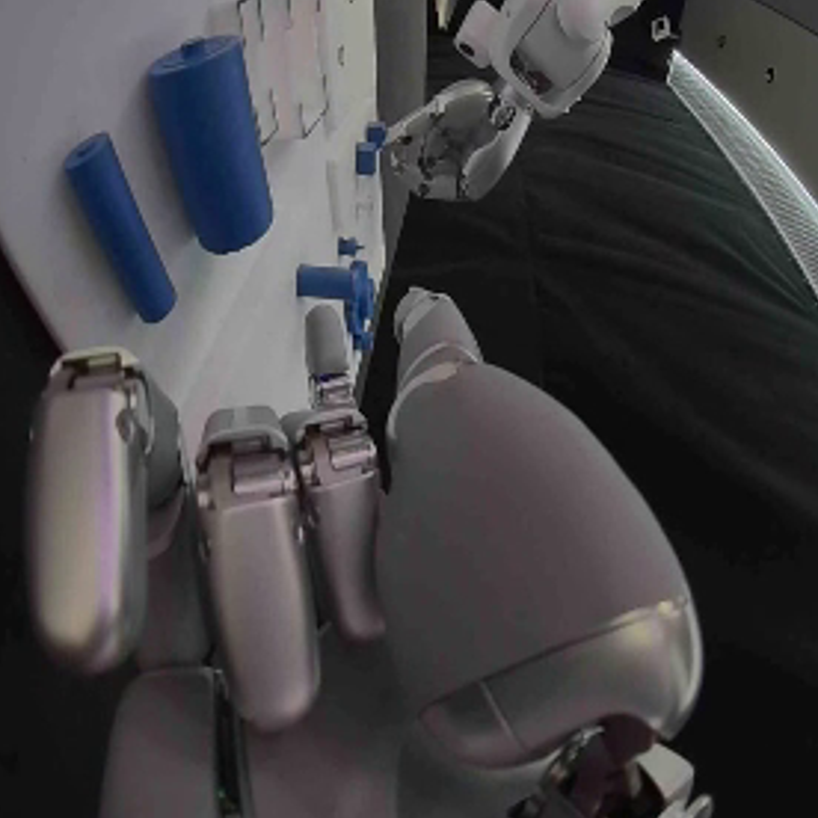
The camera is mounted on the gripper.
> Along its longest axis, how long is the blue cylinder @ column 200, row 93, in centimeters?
6.5 centimeters.
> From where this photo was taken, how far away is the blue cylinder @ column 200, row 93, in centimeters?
10.8 centimeters.
